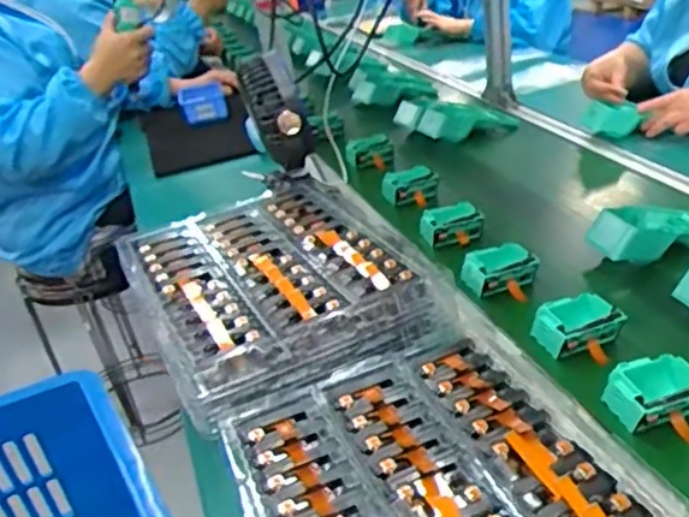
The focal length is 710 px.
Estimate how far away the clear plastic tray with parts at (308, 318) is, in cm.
78.3
